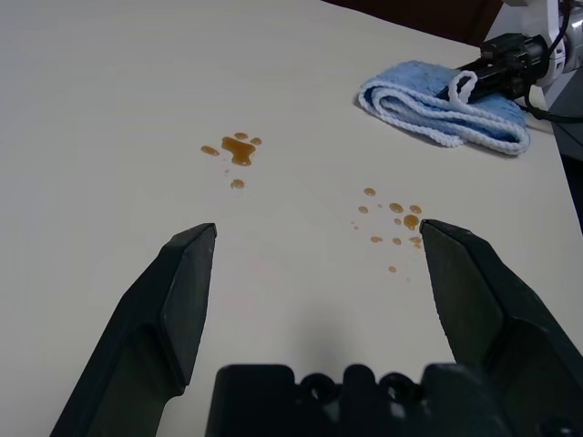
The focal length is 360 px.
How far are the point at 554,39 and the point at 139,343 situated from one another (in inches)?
19.57

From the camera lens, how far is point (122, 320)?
76mm

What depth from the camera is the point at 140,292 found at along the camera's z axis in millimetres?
84

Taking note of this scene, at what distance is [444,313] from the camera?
0.10 meters

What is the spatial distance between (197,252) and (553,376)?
88mm

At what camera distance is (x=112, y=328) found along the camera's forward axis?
0.246ft

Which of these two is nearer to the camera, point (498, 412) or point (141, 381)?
point (498, 412)

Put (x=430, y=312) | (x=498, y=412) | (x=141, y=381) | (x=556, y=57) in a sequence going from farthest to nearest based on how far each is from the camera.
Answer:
(x=556, y=57) > (x=430, y=312) > (x=141, y=381) > (x=498, y=412)

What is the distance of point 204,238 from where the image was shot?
0.367 ft

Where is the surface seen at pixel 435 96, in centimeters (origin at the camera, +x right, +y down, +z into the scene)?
(14.9, -13.0, 37.1)

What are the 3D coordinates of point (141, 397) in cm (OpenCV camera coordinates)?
(-3.2, 3.8, 7.6)

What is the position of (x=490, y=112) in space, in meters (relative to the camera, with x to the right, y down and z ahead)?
(0.201, -0.110, 0.362)

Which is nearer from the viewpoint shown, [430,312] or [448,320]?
[448,320]

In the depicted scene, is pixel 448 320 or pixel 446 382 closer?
pixel 446 382

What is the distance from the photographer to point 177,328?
85 millimetres

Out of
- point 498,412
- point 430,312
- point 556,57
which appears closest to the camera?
point 498,412

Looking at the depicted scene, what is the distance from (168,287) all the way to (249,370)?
3.4 centimetres

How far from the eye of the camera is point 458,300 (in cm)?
9.6

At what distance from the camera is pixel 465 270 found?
9.3cm

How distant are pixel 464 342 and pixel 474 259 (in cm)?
2.2

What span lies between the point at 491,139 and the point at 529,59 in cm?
10.9

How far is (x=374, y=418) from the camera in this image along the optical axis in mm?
53
